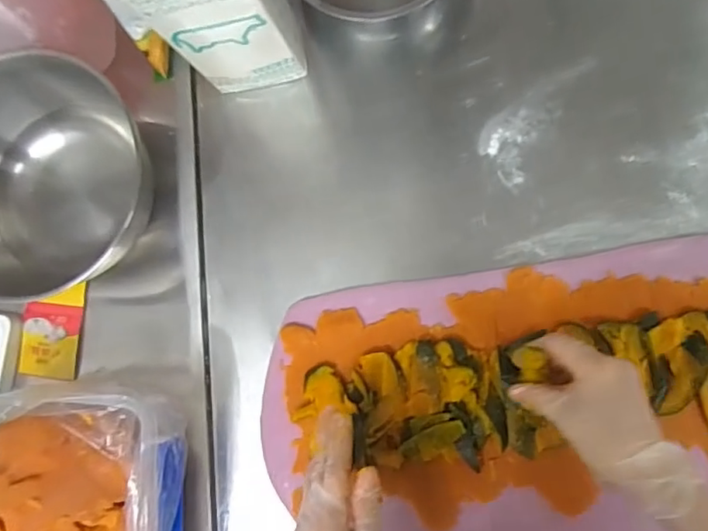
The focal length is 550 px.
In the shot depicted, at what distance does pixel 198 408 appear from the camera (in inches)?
21.32

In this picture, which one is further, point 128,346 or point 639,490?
point 128,346

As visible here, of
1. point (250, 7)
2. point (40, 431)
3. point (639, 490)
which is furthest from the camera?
point (40, 431)

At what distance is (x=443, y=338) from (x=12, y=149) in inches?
17.84

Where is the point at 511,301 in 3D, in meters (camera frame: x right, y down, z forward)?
(0.146, 0.033, 0.506)

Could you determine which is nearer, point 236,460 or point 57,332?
point 57,332

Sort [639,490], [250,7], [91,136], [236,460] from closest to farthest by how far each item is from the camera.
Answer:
[639,490]
[250,7]
[91,136]
[236,460]

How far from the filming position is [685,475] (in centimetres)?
34.4

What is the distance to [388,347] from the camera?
1.692 feet

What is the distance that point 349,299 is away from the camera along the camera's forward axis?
53.6 centimetres

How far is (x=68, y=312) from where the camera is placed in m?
0.58

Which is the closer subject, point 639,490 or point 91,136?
point 639,490

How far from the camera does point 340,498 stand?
402 mm

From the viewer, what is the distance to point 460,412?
490 millimetres

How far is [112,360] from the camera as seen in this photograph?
0.56 m

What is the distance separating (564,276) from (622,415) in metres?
0.16

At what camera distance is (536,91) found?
526 mm

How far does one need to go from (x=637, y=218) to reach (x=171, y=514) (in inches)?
19.30

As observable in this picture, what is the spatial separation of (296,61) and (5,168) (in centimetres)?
30.5

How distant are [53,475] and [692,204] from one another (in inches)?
24.06

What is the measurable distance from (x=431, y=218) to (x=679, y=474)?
0.29 m

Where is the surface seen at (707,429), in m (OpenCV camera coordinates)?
(0.308, 0.143, 0.467)

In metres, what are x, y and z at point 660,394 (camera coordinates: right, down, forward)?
(0.264, 0.111, 0.464)
